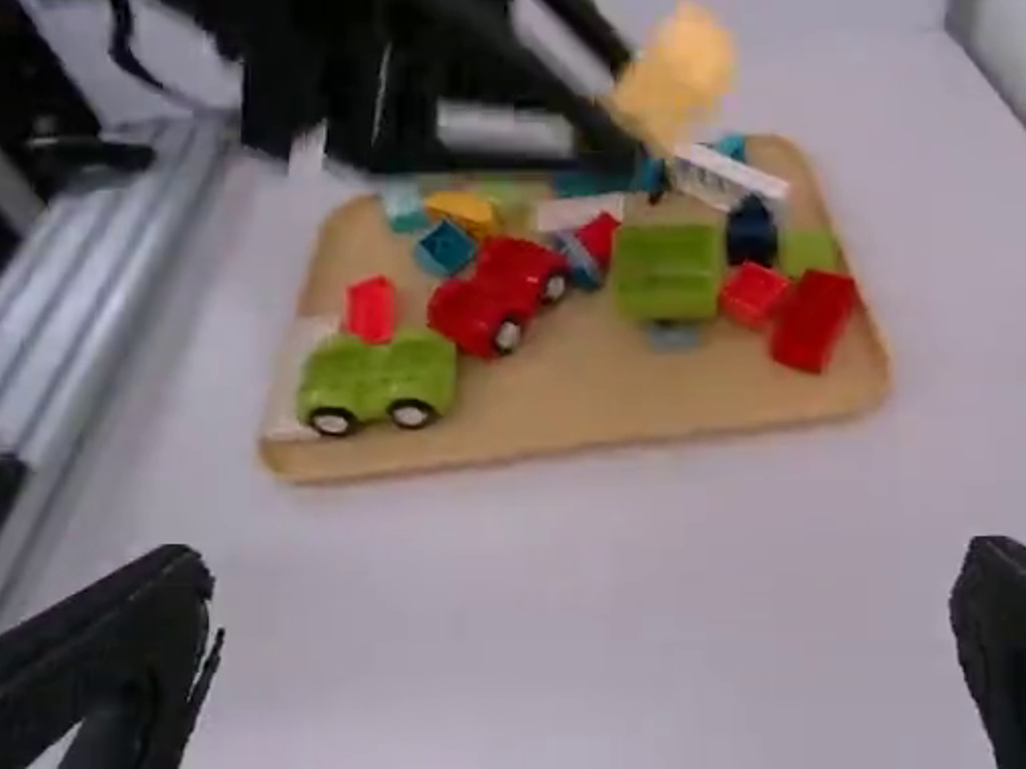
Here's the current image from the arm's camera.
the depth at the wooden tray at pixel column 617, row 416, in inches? 18.2 inches
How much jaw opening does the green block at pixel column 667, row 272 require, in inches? 2.8 inches
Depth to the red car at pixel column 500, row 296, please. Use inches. 20.1 inches
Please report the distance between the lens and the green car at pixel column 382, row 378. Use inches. 19.1 inches
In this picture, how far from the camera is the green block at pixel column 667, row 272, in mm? 489 millimeters
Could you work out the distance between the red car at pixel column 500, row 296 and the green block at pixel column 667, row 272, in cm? 10.8 centimeters
